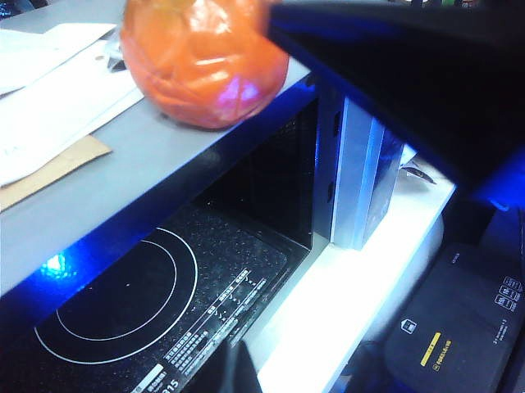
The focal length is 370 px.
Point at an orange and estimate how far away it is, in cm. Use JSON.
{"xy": [204, 60], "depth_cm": 15.1}
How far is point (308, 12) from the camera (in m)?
0.101
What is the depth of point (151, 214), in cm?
17.5
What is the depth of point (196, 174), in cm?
19.0
